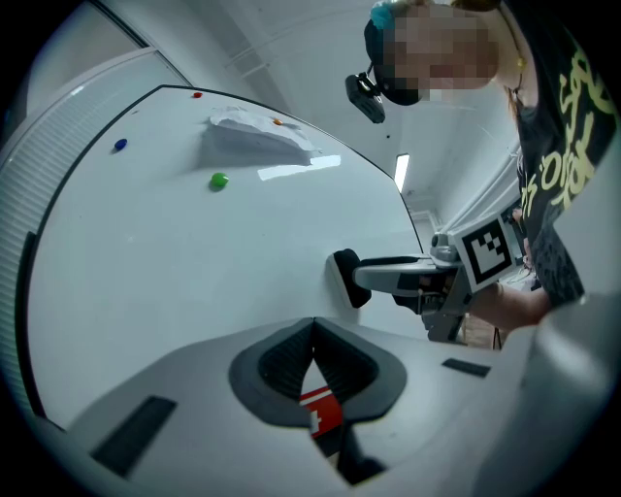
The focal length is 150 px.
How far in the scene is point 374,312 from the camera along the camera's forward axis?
0.963 ft

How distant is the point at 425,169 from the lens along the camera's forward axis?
2.639 meters

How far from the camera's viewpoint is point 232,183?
234 millimetres

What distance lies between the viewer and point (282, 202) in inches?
10.90

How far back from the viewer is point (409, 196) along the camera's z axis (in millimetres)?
3530

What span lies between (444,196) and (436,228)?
0.843 metres

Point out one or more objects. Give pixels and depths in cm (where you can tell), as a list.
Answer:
- eraser [344, 277]: 25.2 cm
- crumpled paper [250, 123]

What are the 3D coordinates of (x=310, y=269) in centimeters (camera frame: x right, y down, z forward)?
(-0.1, 3.8, 25.2)

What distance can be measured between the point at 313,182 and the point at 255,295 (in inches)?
11.49

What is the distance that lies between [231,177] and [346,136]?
9.398 feet

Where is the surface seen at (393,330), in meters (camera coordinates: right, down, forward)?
(0.202, 0.206, 0.307)

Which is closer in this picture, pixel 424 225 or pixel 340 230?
pixel 340 230

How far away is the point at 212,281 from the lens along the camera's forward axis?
0.168 metres

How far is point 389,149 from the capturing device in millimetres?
2396

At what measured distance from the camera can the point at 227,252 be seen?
192 millimetres

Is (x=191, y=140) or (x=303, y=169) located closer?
(x=191, y=140)

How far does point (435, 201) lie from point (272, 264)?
184.53 inches

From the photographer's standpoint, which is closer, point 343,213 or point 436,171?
point 343,213
